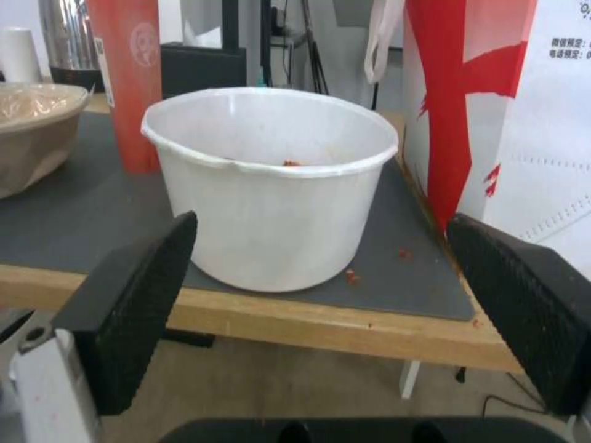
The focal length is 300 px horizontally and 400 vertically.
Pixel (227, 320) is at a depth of 0.241 m.
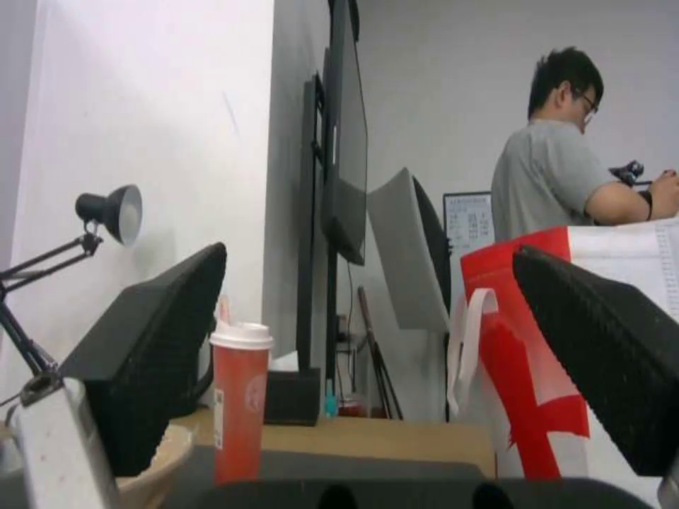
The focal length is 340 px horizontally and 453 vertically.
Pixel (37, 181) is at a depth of 1.121 m.
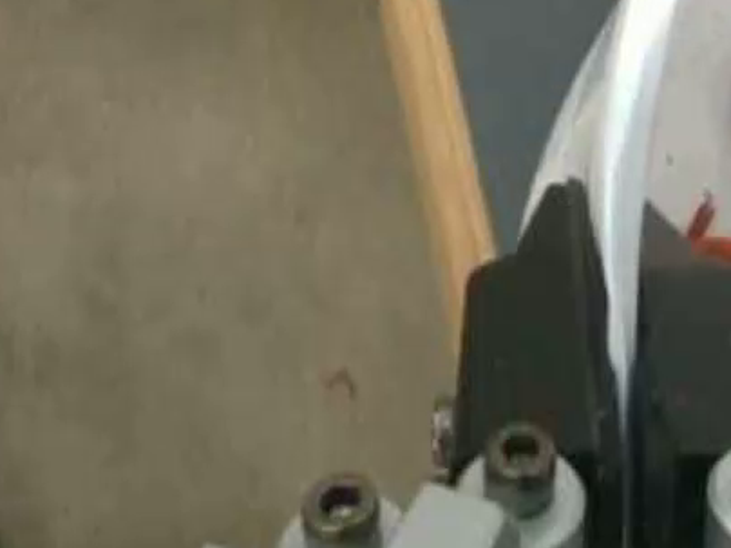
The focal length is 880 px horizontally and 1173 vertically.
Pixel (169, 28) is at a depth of 1.154 m.
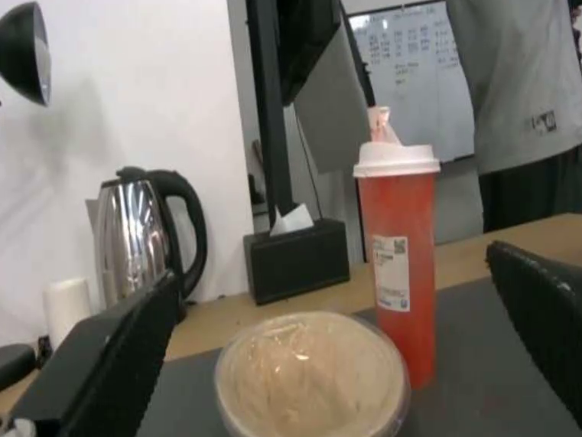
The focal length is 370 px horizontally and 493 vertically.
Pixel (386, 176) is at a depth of 0.348 m.
